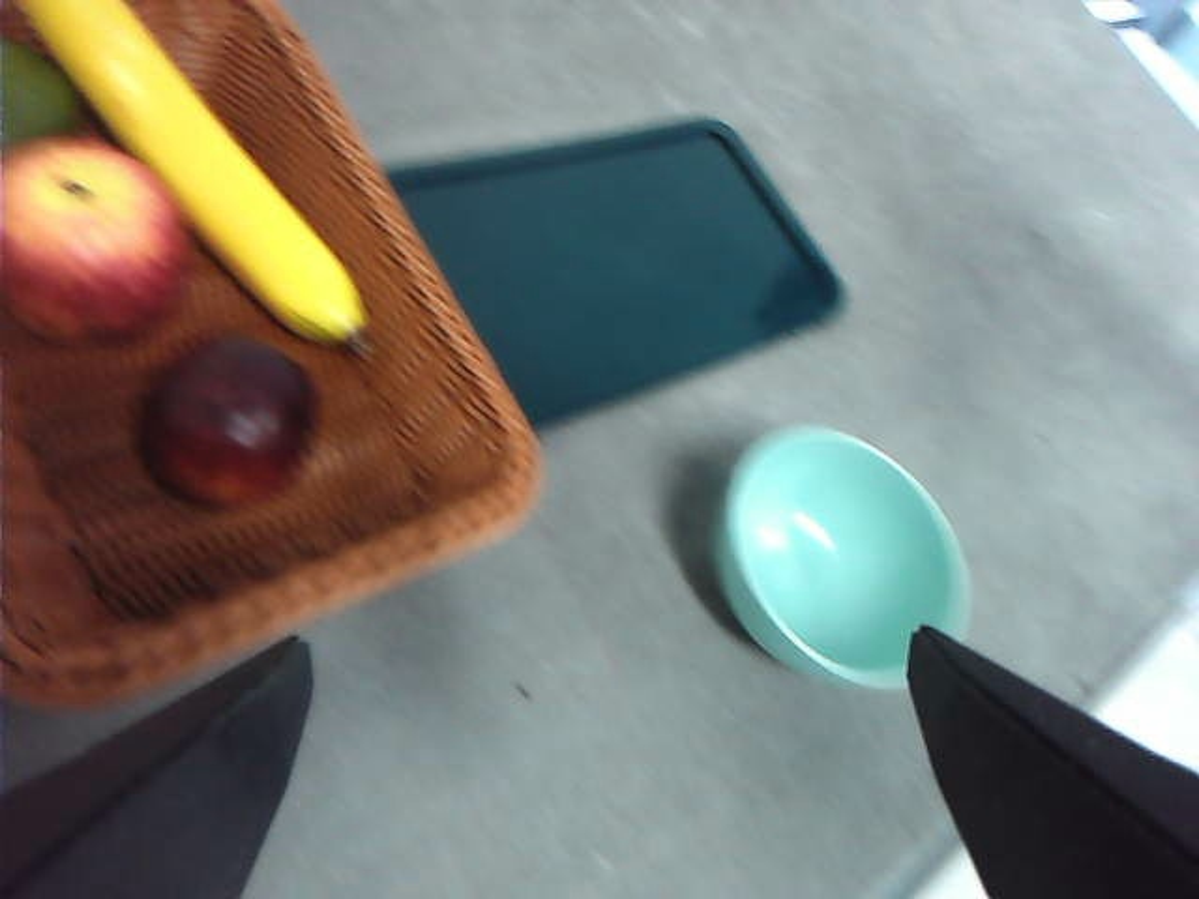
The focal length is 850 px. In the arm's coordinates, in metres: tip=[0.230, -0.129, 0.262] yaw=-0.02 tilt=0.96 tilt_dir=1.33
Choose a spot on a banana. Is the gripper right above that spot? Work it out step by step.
Banana: pixel (197, 158)
Going straight down, the gripper lands at: (417, 866)
Gap right in the image ≈ -0.130 m
Gap up in the image ≈ 0.252 m
Image right, in the arm's axes = (cos(yaw), sin(yaw)) = (cos(-0.02), sin(-0.02)) = (1.000, -0.020)
Image up, in the arm's axes = (-sin(yaw), cos(yaw)) = (0.020, 1.000)
Move = gap right × image right + gap up × image up = -0.130 × (1.000, -0.020) + 0.252 × (0.020, 1.000) = (-0.125, 0.255) m
Target = tip + move = (0.230, -0.129) + (-0.125, 0.255) = (0.105, 0.126) m
Distance to move = √((-0.125)² + 0.255²) = 0.284 m
Lined up (within 0.02 m)? 0.284 ≥ 0.02, so no
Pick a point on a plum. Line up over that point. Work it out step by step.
Plum: pixel (231, 422)
Going straight down, the gripper lands at: (417, 866)
Gap right in the image ≈ -0.090 m
Gap up in the image ≈ 0.128 m
Image right, in the arm's axes = (cos(yaw), sin(yaw)) = (cos(-0.02), sin(-0.02)) = (1.000, -0.020)
Image up, in the arm's axes = (-sin(yaw), cos(yaw)) = (0.020, 1.000)
Move = gap right × image right + gap up × image up = -0.090 × (1.000, -0.020) + 0.128 × (0.020, 1.000) = (-0.087, 0.130) m
Target = tip + move = (0.230, -0.129) + (-0.087, 0.130) = (0.143, 0.001) m
Distance to move = √((-0.087)² + 0.130²) = 0.156 m
Lined up to begin with (within 0.02 m)? 0.156 ≥ 0.02, so no
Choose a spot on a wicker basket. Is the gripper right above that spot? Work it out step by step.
Wicker basket: pixel (441, 401)
Going straight down, the gripper lands at: (417, 866)
Gap right in the image ≈ -0.018 m, ignoring height (the point only appears right of the landing spot because of the viewpoint)
Gap up in the image ≈ 0.173 m
Image right, in the arm's axes = (cos(yaw), sin(yaw)) = (cos(-0.02), sin(-0.02)) = (1.000, -0.020)
Image up, in the arm's axes = (-sin(yaw), cos(yaw)) = (0.020, 1.000)
Move = gap right × image right + gap up × image up = -0.018 × (1.000, -0.020) + 0.173 × (0.020, 1.000) = (-0.015, 0.173) m
Target = tip + move = (0.230, -0.129) + (-0.015, 0.173) = (0.215, 0.044) m
Distance to move = √((-0.015)² + 0.173²) = 0.174 m
Lined up (within 0.02 m)? 0.174 ≥ 0.02, so no
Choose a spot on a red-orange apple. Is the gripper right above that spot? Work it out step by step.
Red-orange apple: pixel (81, 233)
Going straight down, the gripper lands at: (417, 866)
Gap right in the image ≈ -0.151 m
Gap up in the image ≈ 0.186 m
Image right, in the arm's axes = (cos(yaw), sin(yaw)) = (cos(-0.02), sin(-0.02)) = (1.000, -0.020)
Image up, in the arm's axes = (-sin(yaw), cos(yaw)) = (0.020, 1.000)
Move = gap right × image right + gap up × image up = -0.151 × (1.000, -0.020) + 0.186 × (0.020, 1.000) = (-0.147, 0.189) m
Target = tip + move = (0.230, -0.129) + (-0.147, 0.189) = (0.083, 0.060) m
Distance to move = √((-0.147)² + 0.189²) = 0.239 m
Lined up (within 0.02 m)? 0.239 ≥ 0.02, so no
